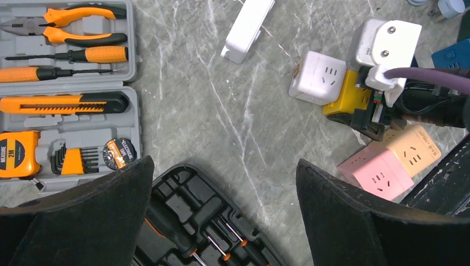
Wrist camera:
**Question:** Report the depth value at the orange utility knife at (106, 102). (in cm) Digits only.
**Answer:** 32.1

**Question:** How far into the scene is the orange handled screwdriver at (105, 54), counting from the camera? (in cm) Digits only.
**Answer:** 32.8

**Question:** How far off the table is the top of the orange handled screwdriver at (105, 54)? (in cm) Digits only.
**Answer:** 2.5

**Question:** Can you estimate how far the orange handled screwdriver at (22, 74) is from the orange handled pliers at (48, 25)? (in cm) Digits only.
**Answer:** 7.6

